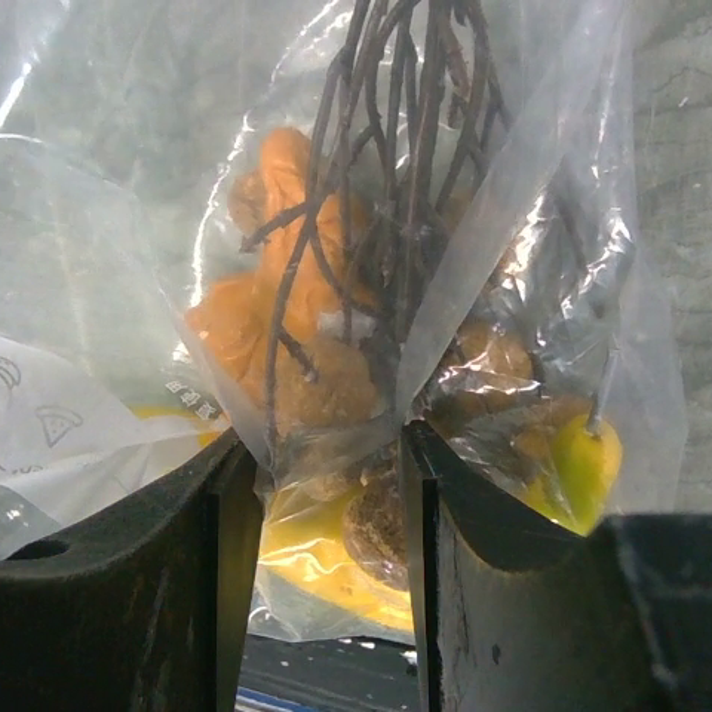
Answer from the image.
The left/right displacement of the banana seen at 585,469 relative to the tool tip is 0.06 m to the right.
